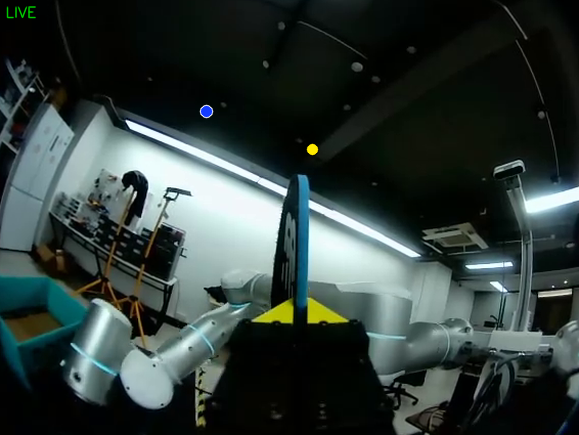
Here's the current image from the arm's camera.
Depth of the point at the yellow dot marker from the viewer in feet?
approximately 9.7 ft
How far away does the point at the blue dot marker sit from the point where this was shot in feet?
approximately 9.7 ft
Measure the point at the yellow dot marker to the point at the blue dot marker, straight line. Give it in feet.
approximately 6.0 ft
